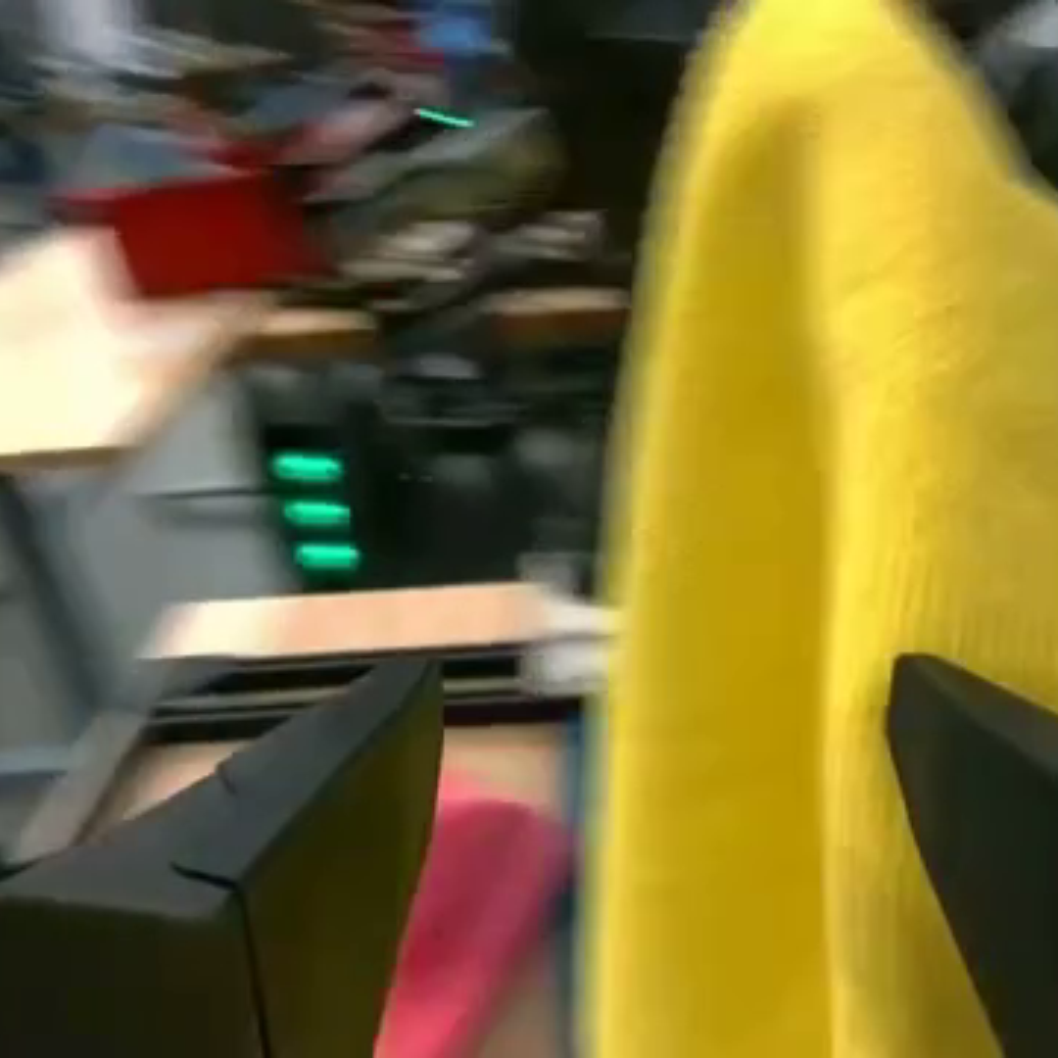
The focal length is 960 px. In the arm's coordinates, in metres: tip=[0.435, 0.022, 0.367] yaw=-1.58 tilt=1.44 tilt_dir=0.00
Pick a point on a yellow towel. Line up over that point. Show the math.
Yellow towel: pixel (941, 421)
Going straight down, the gripper lands at: (697, 1017)
Offset right in the picture ≈ 0.035 m
Offset up in the picture ≈ 0.019 m
Picture right, in the arm's axes = (cos(yaw), sin(yaw)) = (cos(-1.58), sin(-1.58)) = (-0.009, -1.000)
Picture up, in the arm's axes = (-sin(yaw), cos(yaw)) = (1.000, -0.009)
Move = offset right × picture right + offset up × picture up = 0.035 × (-0.009, -1.000) + 0.019 × (1.000, -0.009) = (0.019, -0.035) m
New position = tip + move = (0.435, 0.022) + (0.019, -0.035) = (0.454, -0.013) m
Length of the move = √(0.019² + (-0.035)²) = 0.040 m
Already lined up (within 0.02 m)? 0.040 ≥ 0.02, so no
